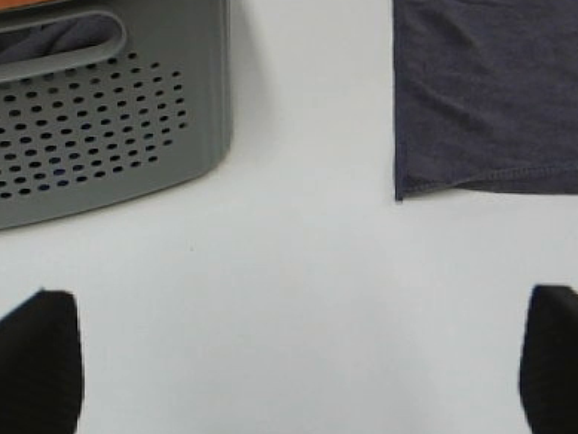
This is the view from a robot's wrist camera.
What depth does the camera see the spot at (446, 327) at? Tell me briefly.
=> It's 41.0 centimetres away.
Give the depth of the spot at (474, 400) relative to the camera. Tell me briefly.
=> I'd say 38.5 centimetres.
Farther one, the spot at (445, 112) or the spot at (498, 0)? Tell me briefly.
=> Probably the spot at (498, 0).
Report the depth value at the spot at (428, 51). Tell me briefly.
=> It's about 54.9 centimetres away.
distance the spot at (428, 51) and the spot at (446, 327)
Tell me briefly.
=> ~23.3 centimetres
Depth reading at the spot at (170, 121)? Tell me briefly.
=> The spot at (170, 121) sits about 41.3 centimetres away.
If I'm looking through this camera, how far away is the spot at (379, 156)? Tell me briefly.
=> Approximately 48.5 centimetres.
